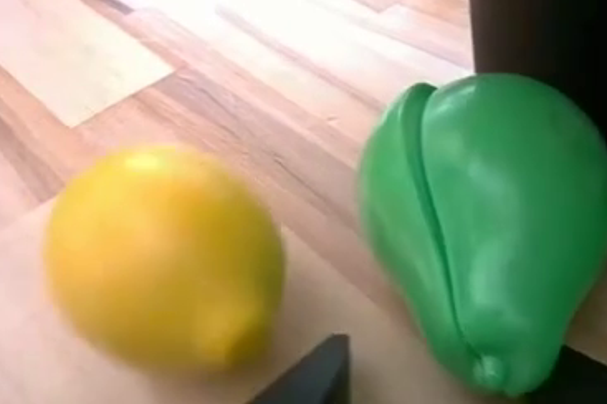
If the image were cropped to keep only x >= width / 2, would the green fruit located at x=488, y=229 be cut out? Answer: no
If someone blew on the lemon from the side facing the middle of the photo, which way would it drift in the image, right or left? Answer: left
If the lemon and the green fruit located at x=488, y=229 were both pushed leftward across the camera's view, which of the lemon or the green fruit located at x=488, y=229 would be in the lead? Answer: the lemon
